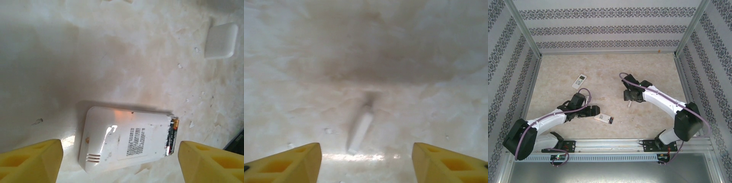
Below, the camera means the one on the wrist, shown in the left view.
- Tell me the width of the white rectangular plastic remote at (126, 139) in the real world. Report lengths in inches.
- 2.1 inches
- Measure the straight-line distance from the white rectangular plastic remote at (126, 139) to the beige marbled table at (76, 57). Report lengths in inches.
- 3.2 inches
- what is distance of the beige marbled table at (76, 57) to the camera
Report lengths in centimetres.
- 11.9 centimetres
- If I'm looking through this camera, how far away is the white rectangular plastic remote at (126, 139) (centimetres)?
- 13.2 centimetres
